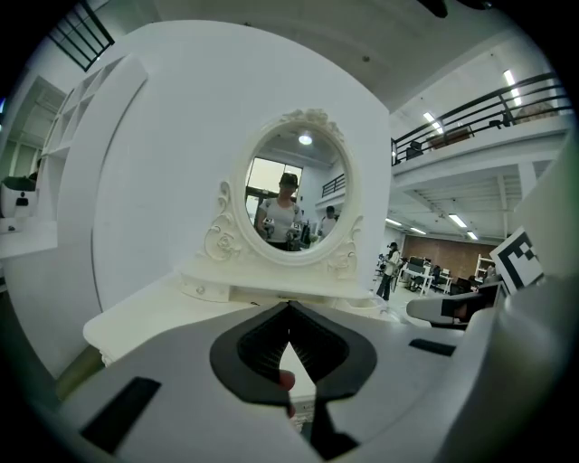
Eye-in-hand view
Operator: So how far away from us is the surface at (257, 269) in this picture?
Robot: 20.7 inches
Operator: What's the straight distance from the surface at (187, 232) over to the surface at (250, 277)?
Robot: 12.2 inches
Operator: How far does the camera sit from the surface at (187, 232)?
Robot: 18.8 inches
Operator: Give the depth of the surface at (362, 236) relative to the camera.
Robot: 24.2 inches
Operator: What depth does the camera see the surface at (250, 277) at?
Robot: 18.7 inches
